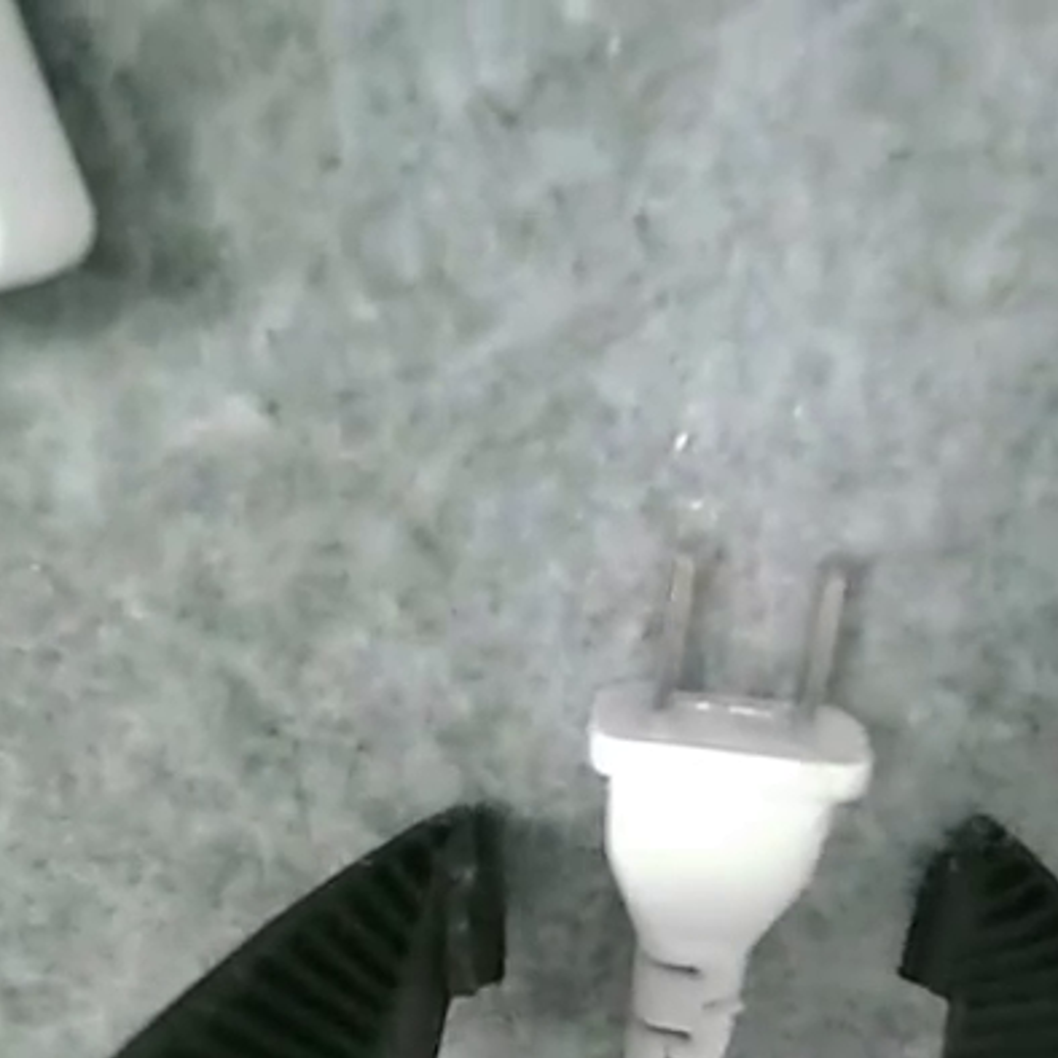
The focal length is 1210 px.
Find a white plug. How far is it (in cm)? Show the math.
Location: (726, 785)
Opposite edges: (608, 834), (832, 809)
Span in the image = √((832 − 608)² + (834 − 809)²) = 225 px
Real span ≈ 2.3 cm
Depth = focal length × real span ÷ span in the image = 1210 × 2.3 ÷ 225 = 12.4 cm
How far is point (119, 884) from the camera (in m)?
0.13
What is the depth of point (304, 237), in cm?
11.0
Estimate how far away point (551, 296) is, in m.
0.11
